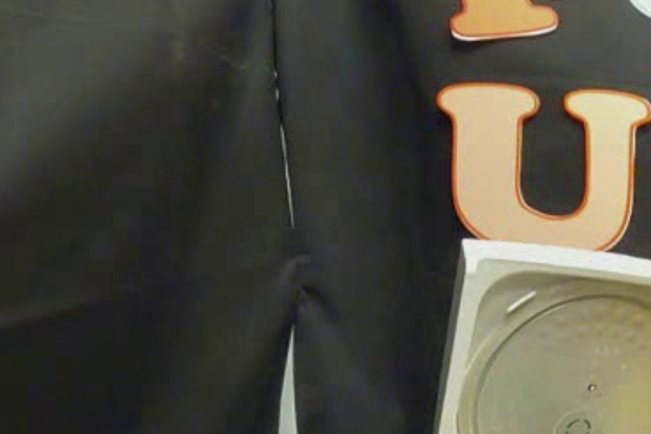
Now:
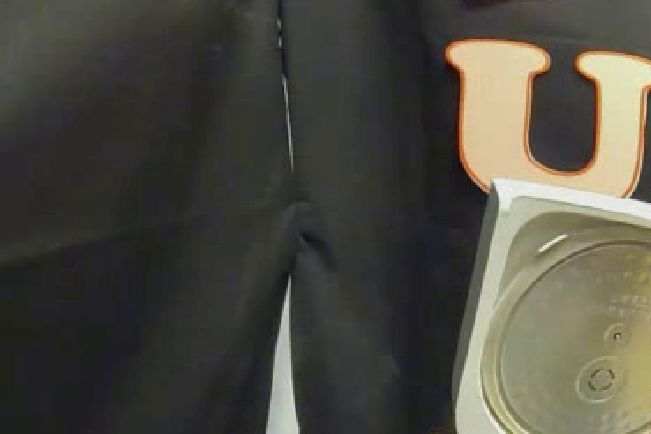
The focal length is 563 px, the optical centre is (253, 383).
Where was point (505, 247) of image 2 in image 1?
[473, 309]
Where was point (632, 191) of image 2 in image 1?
[621, 233]
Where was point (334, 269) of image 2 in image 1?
[336, 319]
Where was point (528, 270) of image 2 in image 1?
[498, 329]
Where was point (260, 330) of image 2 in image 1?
[264, 383]
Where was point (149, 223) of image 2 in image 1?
[150, 280]
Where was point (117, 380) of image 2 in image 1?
[122, 431]
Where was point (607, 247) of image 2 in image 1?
[578, 302]
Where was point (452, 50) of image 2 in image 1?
[443, 95]
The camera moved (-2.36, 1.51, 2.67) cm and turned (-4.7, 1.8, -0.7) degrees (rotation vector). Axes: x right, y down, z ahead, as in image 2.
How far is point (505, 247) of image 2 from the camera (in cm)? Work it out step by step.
In image 1: (473, 309)
Lens distortion: too large to triangulate
Depth ≈ 33.3 cm
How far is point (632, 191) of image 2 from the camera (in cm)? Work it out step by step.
In image 1: (621, 233)
Lens distortion: too large to triangulate
Depth ≈ 63.0 cm
